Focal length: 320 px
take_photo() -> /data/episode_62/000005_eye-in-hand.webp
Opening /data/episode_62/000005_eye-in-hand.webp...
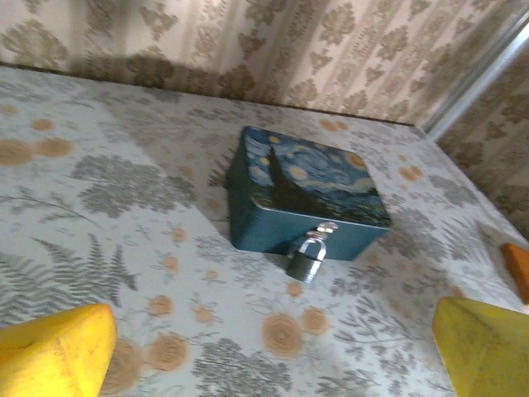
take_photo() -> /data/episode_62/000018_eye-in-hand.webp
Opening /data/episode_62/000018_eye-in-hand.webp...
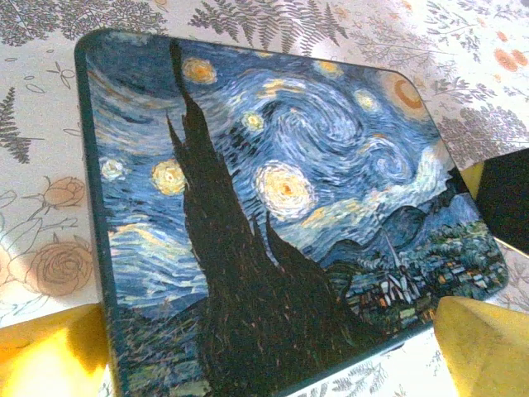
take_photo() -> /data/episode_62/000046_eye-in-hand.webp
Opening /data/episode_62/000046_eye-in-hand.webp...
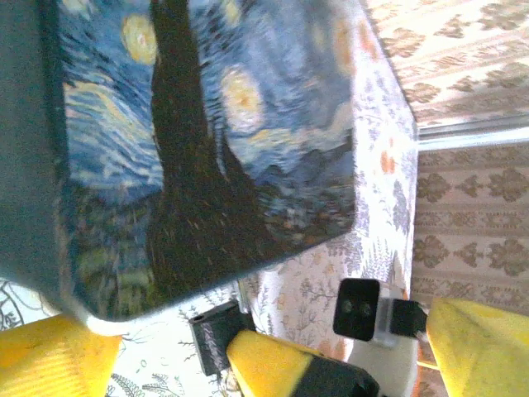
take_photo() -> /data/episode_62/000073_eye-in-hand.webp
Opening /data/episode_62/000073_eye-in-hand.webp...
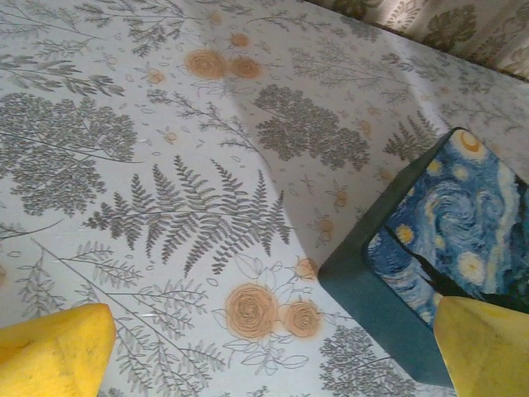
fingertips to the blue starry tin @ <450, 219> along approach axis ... 13.3 cm
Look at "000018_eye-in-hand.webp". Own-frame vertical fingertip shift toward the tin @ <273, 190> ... Up
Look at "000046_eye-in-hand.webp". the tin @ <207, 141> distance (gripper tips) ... 5.8 cm
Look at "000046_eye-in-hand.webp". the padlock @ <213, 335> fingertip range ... 7.6 cm
